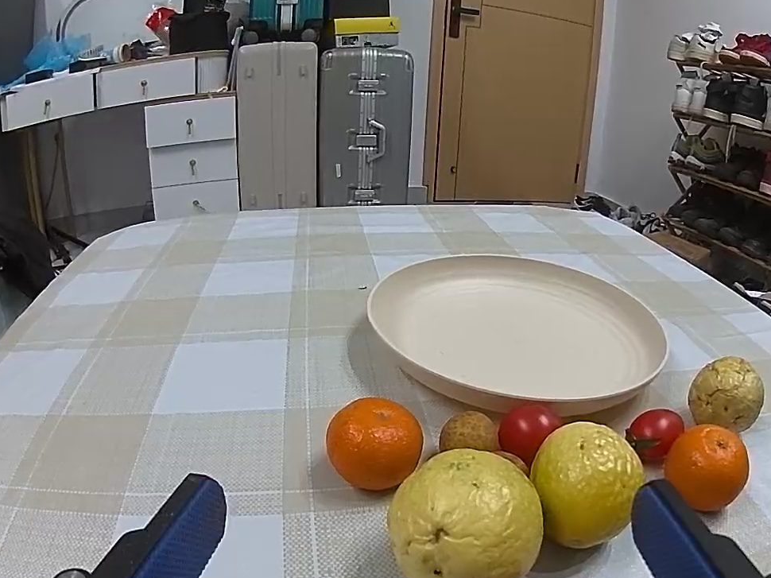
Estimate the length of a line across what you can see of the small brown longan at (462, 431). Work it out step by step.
Real span ≈ 3.0 cm
Edges: (439, 431), (497, 431)
Span in the image = 497 − 439 = 58 px
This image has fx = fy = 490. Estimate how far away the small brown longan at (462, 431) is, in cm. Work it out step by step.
Distance from the camera = focal length × real span ÷ span in the image = 490 × 3.0 ÷ 58 = 25.3 cm
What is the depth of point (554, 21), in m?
2.250
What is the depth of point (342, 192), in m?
1.797
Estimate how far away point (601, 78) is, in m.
2.484
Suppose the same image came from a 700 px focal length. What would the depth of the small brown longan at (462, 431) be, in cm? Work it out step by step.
Distance from the camera = focal length × real span ÷ span in the image = 700 × 3.0 ÷ 58 = 36.2 cm
